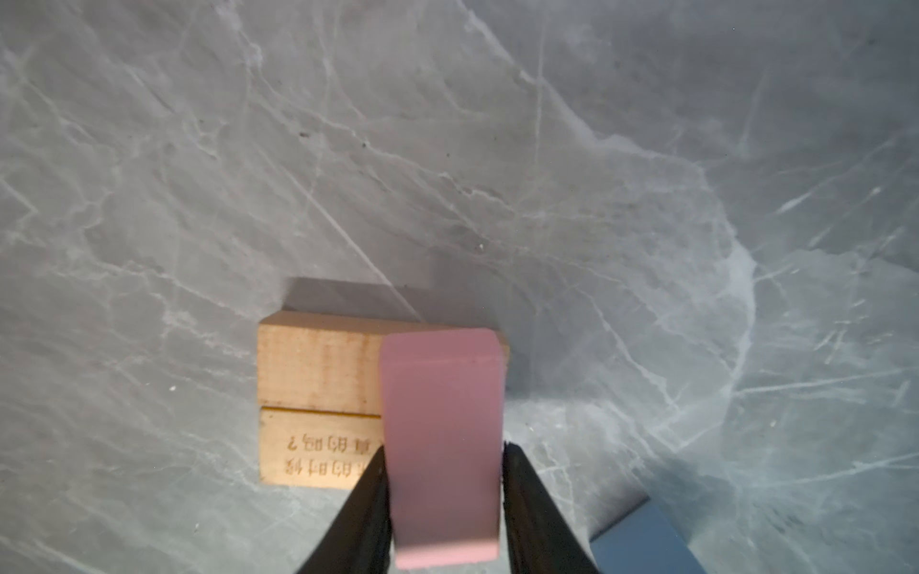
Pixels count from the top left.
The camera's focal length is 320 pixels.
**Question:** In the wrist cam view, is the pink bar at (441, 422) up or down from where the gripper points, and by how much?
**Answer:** Up: 22 mm.

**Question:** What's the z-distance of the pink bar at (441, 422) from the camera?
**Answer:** 80 mm.

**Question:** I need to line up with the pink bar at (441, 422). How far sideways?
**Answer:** Left: 1 mm.

